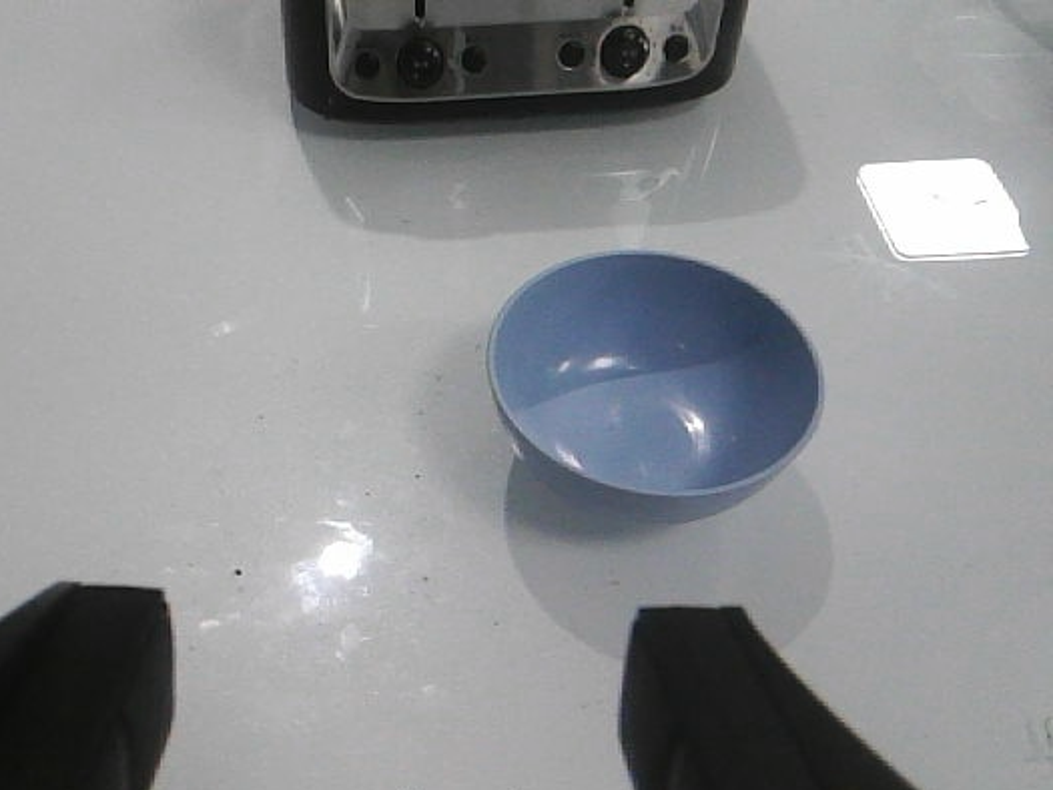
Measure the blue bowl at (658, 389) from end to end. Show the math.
Real span ≈ 13.2 cm
Edge pixels: (492, 337), (811, 433)
Apparent span = sqrt((811 - 492)^2 + (433 - 337)^2) = 333 px
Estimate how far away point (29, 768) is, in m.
0.08
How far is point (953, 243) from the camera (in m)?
0.52
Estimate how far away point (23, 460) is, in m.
0.45
